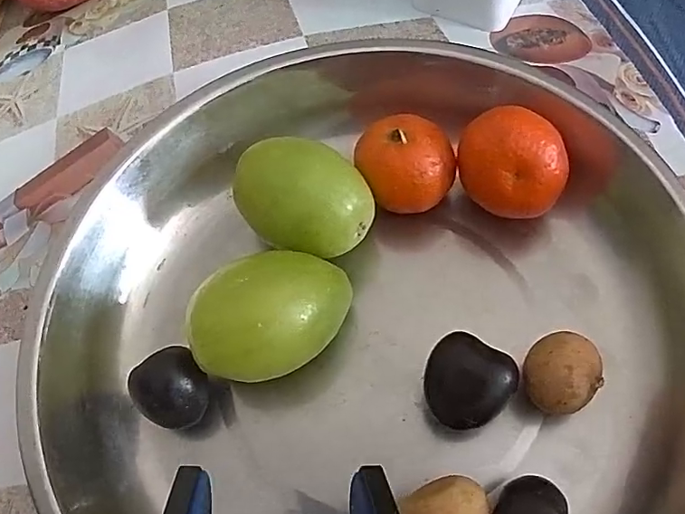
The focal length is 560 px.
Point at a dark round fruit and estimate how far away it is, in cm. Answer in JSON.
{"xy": [470, 377], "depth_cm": 15.1}
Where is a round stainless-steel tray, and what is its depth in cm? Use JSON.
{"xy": [627, 268], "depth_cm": 16.4}
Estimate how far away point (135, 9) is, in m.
0.281
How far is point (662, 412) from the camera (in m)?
0.144
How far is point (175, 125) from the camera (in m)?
0.196
